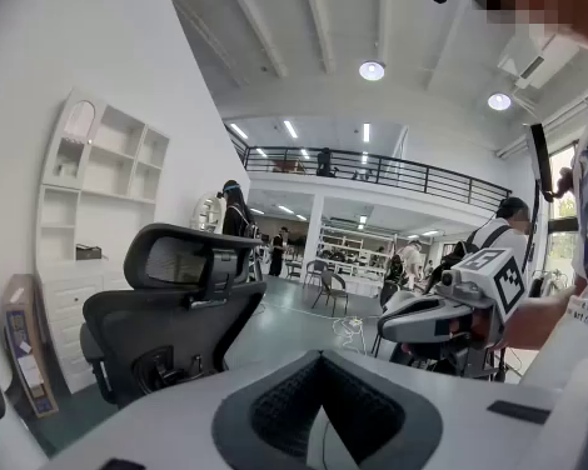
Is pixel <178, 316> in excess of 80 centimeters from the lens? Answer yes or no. no
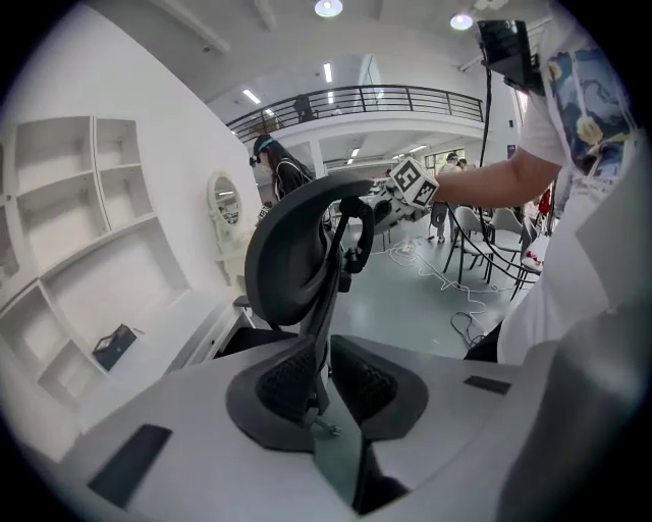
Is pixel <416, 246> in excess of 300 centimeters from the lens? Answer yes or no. no
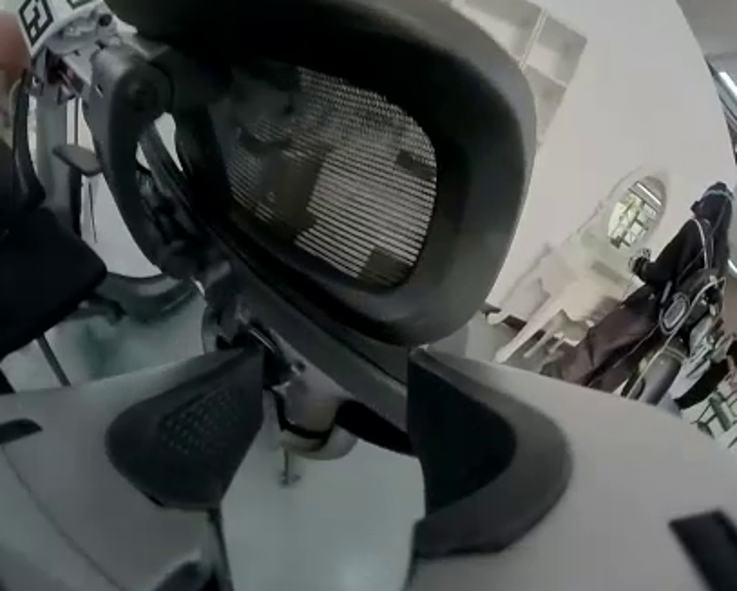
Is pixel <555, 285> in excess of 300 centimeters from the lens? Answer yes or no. no
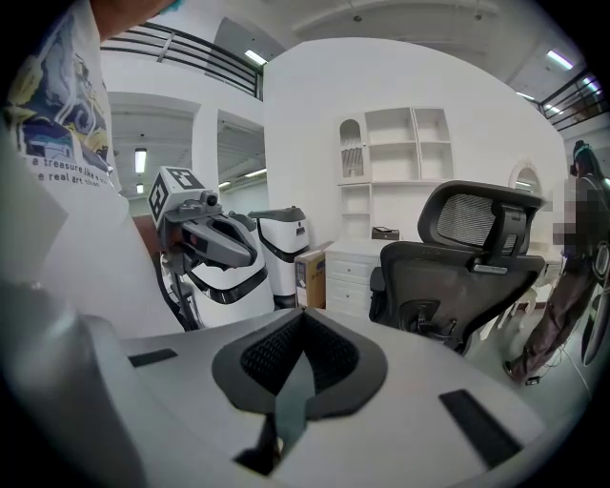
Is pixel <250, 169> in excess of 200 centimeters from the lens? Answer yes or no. yes
